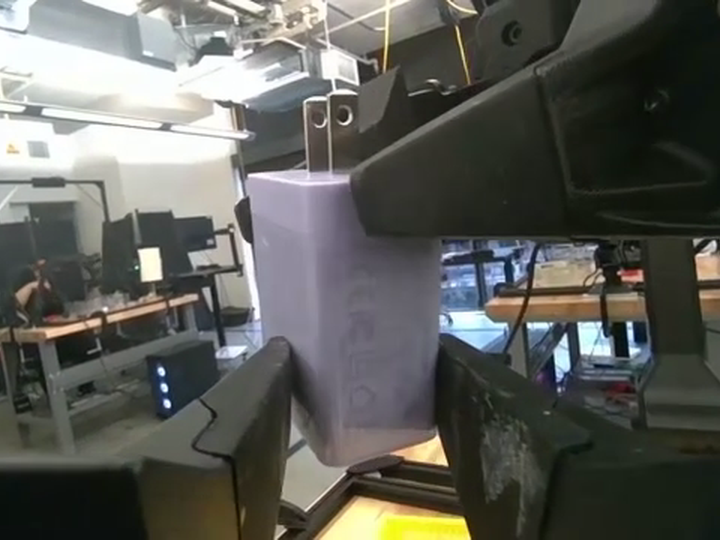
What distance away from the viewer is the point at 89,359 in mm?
3341

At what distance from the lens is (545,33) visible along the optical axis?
141 mm

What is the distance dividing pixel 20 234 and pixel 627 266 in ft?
14.490

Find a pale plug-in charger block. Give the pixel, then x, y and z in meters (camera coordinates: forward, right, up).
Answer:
[348,300], at (0.088, -0.002, -0.006)

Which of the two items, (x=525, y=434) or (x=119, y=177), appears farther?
(x=119, y=177)

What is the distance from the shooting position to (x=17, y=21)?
2.760 meters

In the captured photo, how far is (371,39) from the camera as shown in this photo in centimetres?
461.6

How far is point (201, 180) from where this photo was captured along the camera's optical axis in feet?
16.821

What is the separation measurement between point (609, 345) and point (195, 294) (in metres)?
2.925

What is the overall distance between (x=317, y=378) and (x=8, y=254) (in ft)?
15.668

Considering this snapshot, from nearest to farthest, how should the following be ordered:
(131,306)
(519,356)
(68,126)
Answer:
1. (519,356)
2. (131,306)
3. (68,126)

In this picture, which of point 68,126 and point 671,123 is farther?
point 68,126

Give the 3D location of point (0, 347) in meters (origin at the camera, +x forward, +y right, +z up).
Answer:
(3.277, -2.594, -0.558)

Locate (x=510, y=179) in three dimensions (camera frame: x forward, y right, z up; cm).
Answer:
(8.0, 2.4, 1.4)

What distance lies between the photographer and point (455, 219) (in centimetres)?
7.8

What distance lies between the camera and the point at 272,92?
16.178 feet

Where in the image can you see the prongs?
(344, 138)

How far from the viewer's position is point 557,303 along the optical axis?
5.592 feet
